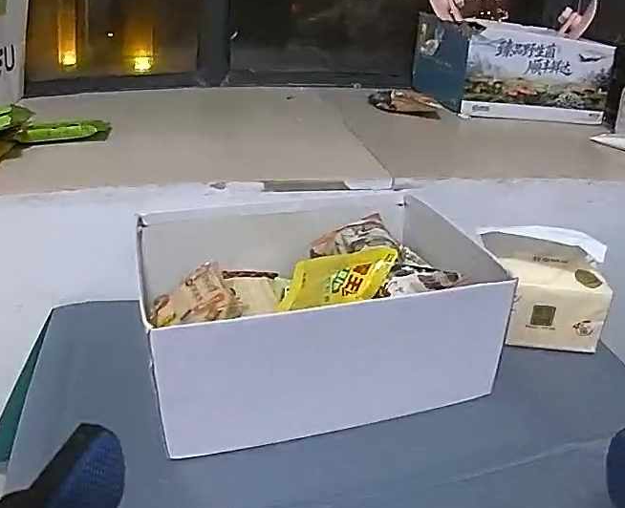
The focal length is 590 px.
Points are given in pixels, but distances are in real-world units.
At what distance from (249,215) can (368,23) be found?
0.681m

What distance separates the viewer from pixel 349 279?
0.500 meters

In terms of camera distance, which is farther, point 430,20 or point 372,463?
point 430,20

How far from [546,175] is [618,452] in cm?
63.9

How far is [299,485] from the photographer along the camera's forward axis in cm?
40.4

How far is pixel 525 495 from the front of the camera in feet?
1.288

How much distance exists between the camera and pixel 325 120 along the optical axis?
0.856 metres

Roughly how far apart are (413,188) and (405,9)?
618 mm

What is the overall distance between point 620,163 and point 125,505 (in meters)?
0.762

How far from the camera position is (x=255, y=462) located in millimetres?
424

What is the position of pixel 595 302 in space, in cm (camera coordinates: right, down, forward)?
(27.6, 4.7, 52.8)

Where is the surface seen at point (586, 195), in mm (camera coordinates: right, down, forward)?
(343, -75, 683)

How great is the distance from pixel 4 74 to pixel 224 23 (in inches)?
16.26

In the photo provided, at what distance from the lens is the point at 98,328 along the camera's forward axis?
577mm

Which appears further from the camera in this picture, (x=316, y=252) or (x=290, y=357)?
(x=316, y=252)

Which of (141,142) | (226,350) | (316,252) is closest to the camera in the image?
(226,350)

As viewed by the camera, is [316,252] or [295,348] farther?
[316,252]

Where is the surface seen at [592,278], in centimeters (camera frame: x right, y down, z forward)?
(27.6, 2.4, 53.7)

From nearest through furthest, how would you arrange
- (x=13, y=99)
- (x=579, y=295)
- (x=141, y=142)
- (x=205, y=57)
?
(x=579, y=295)
(x=141, y=142)
(x=13, y=99)
(x=205, y=57)

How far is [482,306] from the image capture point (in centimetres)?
44.9

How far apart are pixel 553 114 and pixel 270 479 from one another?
82.7 centimetres

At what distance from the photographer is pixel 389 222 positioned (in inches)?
24.69

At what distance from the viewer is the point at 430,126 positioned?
0.854 m
